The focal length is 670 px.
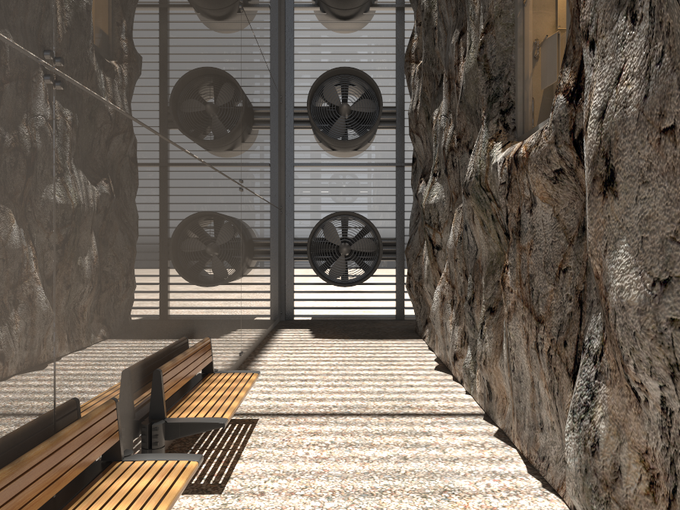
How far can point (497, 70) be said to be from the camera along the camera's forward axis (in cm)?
611

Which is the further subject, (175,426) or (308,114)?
(308,114)

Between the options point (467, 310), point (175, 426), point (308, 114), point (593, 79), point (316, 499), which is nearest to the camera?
point (593, 79)

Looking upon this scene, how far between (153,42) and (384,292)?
11.0 meters

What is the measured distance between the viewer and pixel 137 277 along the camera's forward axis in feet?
15.3

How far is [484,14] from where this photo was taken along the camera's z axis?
632 cm

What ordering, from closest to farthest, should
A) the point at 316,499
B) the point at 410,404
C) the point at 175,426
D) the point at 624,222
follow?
the point at 624,222 → the point at 316,499 → the point at 175,426 → the point at 410,404

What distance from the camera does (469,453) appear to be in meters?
5.43

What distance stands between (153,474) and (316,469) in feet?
5.63

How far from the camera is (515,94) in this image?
602 cm

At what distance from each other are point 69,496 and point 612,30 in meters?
3.55

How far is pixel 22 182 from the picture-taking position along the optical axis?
9.85 feet

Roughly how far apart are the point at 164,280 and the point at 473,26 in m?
4.35

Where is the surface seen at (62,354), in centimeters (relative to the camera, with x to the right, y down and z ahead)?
(-141, 51, 344)

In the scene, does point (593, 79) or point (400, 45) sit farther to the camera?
point (400, 45)

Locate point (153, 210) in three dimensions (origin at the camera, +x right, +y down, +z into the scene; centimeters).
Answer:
(-140, -34, 506)

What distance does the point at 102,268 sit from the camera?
401 cm

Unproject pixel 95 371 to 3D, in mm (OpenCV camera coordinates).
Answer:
(-1407, 668, 3887)

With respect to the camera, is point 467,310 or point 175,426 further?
point 467,310

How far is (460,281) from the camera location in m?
8.41

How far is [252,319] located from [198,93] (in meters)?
4.72

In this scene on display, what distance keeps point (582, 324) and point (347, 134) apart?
11.7 metres

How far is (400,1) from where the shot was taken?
15498mm
